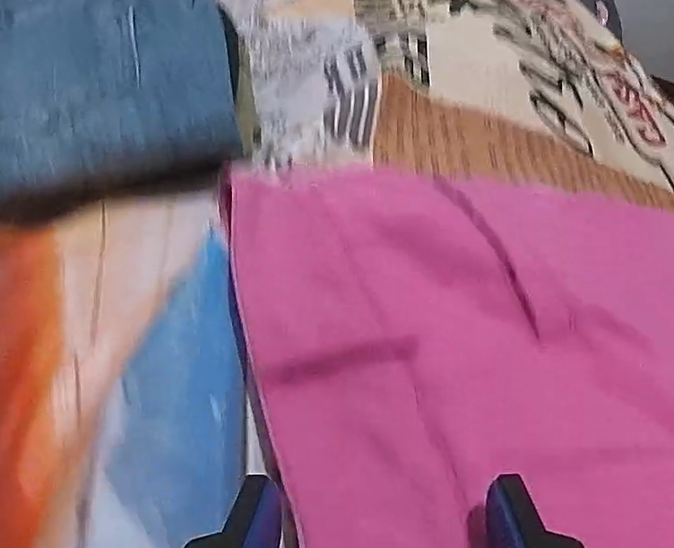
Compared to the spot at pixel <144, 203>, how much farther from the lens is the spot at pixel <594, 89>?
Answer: With the spot at pixel <144, 203> set to zero depth, the spot at pixel <594, 89> sits at 157 millimeters.
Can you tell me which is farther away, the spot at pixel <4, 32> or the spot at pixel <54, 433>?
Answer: Of the spot at pixel <4, 32> and the spot at pixel <54, 433>, the one with the larger depth is the spot at pixel <4, 32>.
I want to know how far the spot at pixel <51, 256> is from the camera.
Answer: Along the camera's viewing axis, the spot at pixel <51, 256> is 234 millimeters out.
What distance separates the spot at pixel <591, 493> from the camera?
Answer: The spot at pixel <591, 493> lies at roughly 139 millimeters from the camera.
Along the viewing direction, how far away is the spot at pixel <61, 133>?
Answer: The spot at pixel <61, 133> lies at roughly 248 millimeters from the camera.
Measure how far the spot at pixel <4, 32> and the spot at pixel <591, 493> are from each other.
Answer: Taking depth into account, the spot at pixel <4, 32> and the spot at pixel <591, 493> are 388 millimeters apart.
